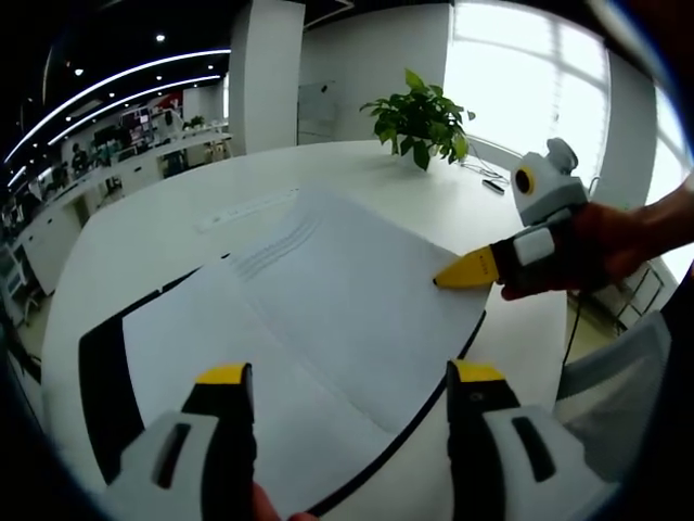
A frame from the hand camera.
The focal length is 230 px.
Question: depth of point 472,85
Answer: Approx. 152 cm

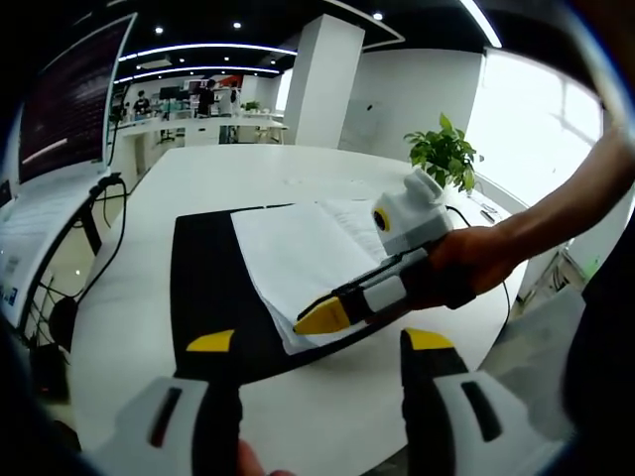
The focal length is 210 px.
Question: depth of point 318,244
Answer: Approx. 34 cm

